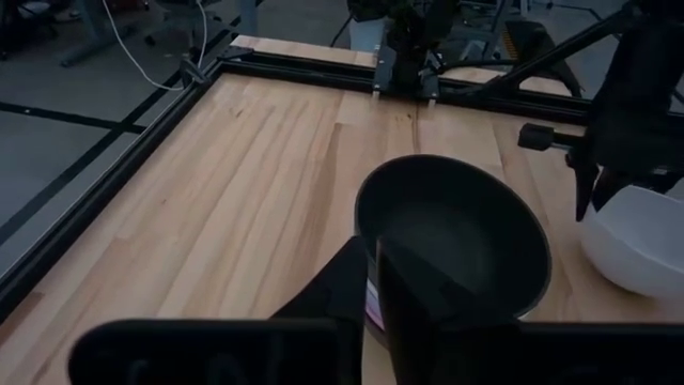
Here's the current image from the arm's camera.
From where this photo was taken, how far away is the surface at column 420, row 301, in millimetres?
66 mm
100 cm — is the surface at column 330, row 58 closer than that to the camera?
Yes
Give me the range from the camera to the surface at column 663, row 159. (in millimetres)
313 mm
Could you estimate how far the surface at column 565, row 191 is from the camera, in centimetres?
52.6 cm
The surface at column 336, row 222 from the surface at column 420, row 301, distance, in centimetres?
38.0 cm
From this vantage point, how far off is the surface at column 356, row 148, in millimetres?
556 mm
